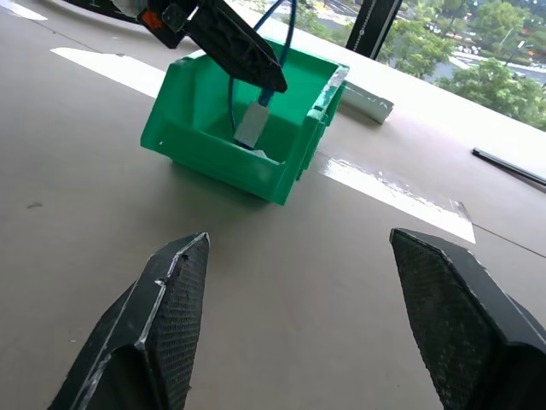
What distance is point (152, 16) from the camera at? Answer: 224mm.
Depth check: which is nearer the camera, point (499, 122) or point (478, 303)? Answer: Point (478, 303).
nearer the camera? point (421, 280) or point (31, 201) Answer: Point (421, 280).
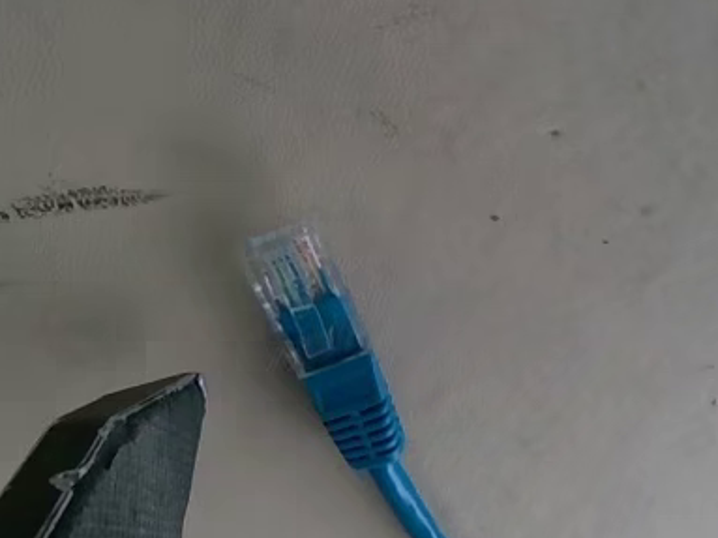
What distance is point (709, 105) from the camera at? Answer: 119mm.
